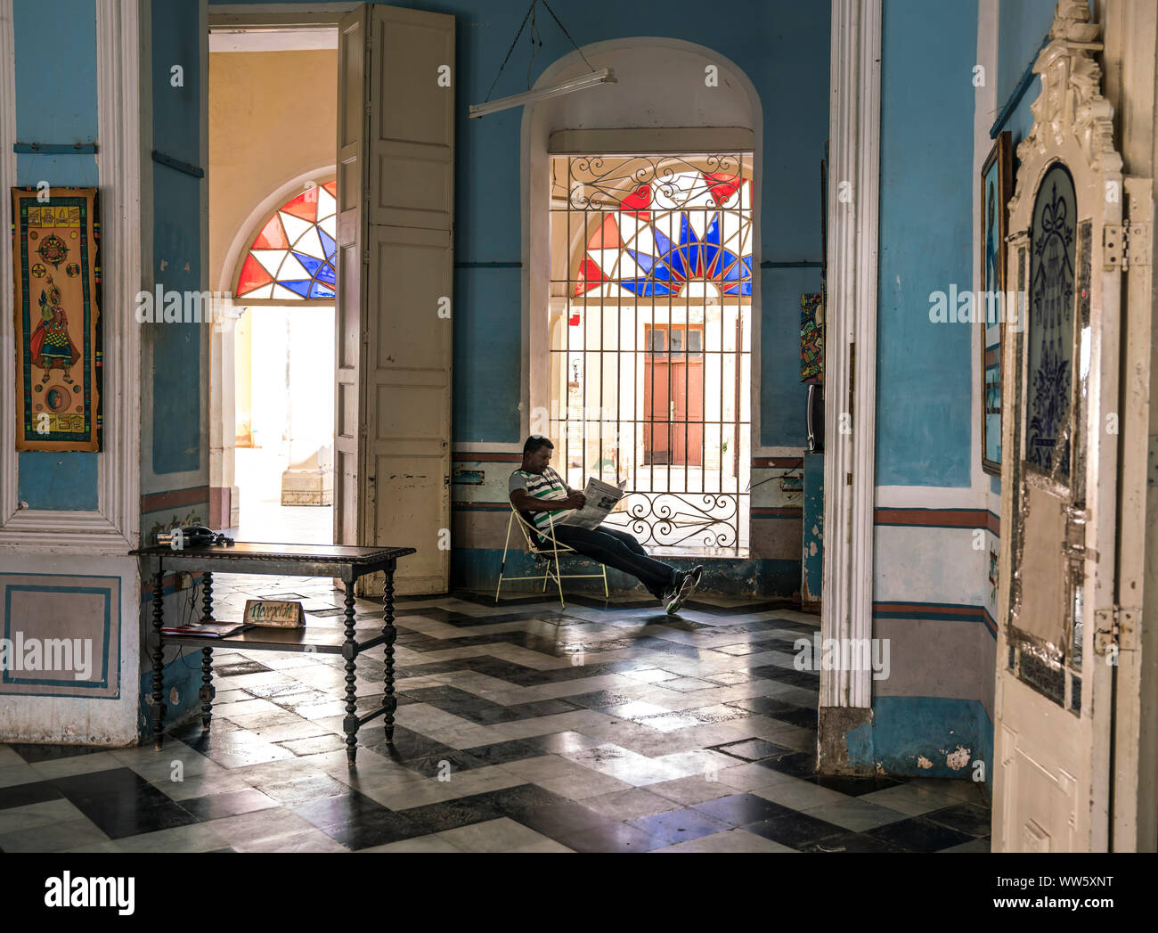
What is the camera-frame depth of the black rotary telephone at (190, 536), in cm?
502.0
